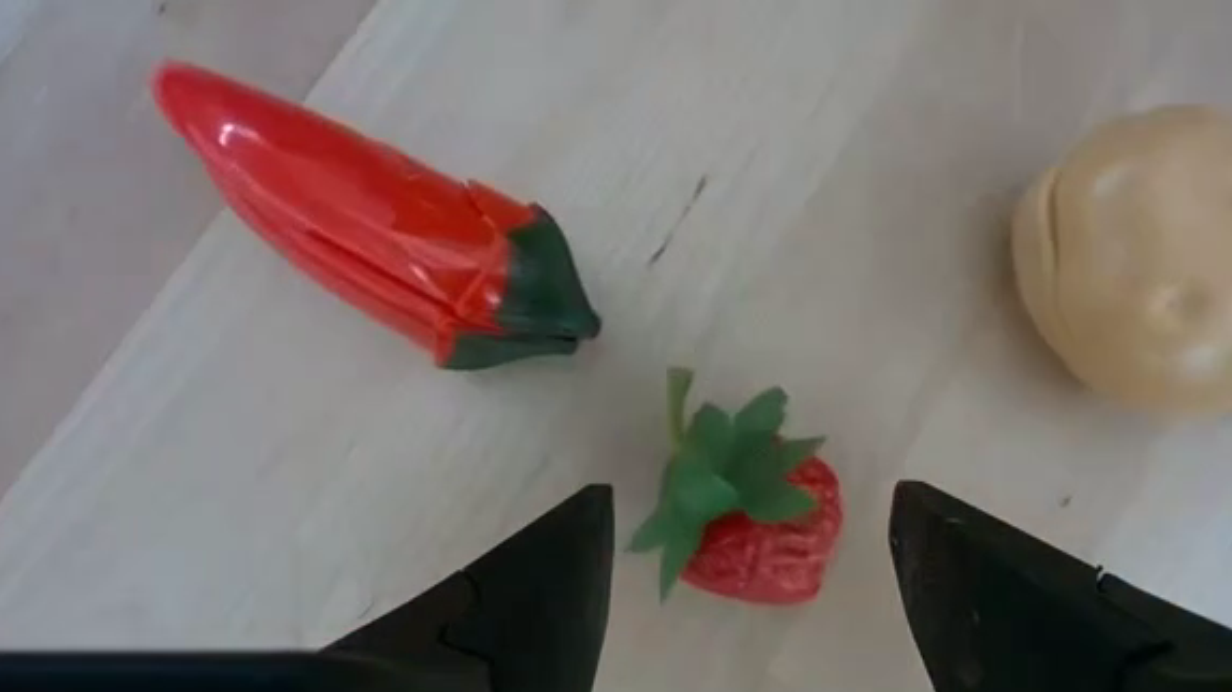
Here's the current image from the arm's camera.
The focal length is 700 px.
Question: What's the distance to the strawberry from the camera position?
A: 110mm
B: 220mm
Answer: A

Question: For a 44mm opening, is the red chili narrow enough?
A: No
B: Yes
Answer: B

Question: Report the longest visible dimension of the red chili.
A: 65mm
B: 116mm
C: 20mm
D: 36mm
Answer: A

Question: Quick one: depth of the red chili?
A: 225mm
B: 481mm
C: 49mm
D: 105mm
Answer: D

